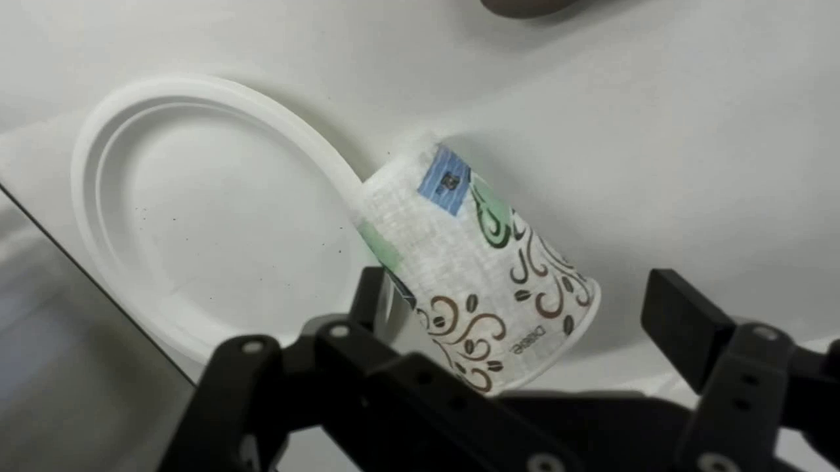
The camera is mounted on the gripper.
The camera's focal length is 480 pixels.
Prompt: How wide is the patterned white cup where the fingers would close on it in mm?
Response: Roughly 67 mm.

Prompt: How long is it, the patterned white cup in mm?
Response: Roughly 114 mm.

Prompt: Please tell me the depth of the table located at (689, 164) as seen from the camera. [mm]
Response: Roughly 234 mm.

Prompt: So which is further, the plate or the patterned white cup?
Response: The plate.

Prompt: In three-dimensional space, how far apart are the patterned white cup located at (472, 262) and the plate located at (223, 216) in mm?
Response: Roughly 196 mm.

